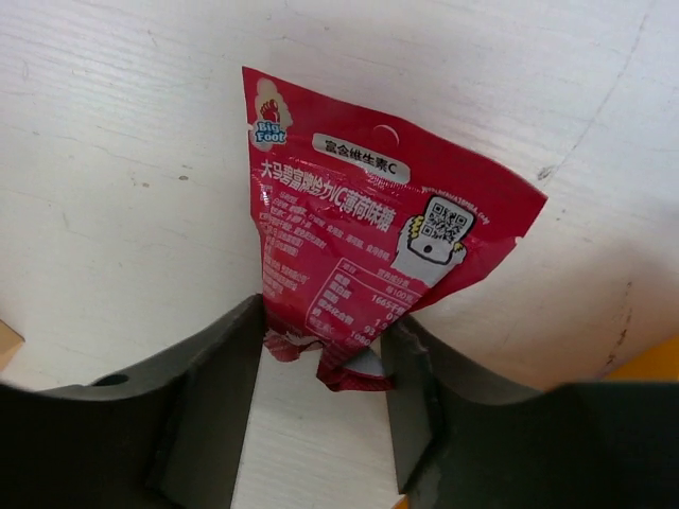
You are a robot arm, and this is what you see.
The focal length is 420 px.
<question>Can you estimate how far the surface at (x=75, y=299) is from the surface at (x=305, y=172)?</question>
<answer>Around 11.8 centimeters.</answer>
<question>At what distance from the camera does the surface at (x=106, y=27) appear?</question>
<answer>Around 13.5 centimeters.</answer>
<question>Find the distance between the surface at (x=54, y=208) and the camera.</question>
<answer>Around 15.6 centimeters.</answer>
<question>Estimate depth: the surface at (x=75, y=299).</question>
<answer>Around 16.7 centimeters.</answer>
